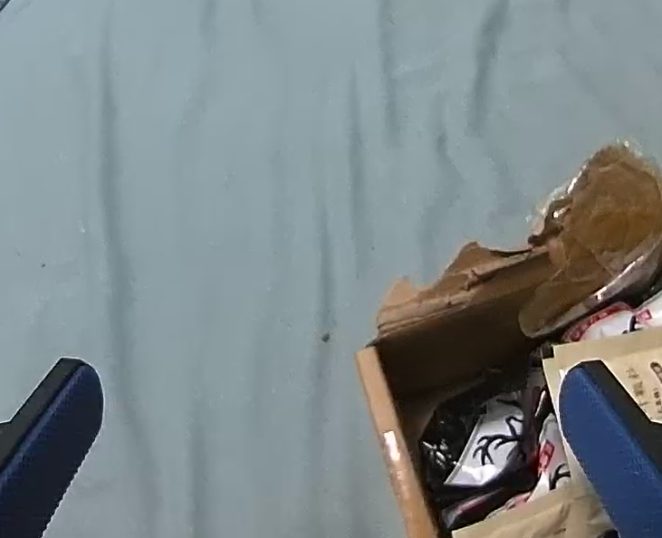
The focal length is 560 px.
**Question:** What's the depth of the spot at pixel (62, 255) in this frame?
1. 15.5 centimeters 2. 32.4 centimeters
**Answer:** 2

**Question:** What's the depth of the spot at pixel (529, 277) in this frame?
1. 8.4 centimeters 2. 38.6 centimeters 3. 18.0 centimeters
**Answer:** 3

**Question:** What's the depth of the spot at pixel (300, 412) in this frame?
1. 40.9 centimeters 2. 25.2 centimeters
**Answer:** 2

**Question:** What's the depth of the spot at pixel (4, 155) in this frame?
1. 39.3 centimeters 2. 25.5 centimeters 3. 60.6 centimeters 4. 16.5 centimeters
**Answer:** 1

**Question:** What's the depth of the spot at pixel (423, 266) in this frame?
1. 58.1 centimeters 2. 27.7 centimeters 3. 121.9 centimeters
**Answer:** 2

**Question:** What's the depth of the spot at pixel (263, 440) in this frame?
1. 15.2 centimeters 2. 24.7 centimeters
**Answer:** 2

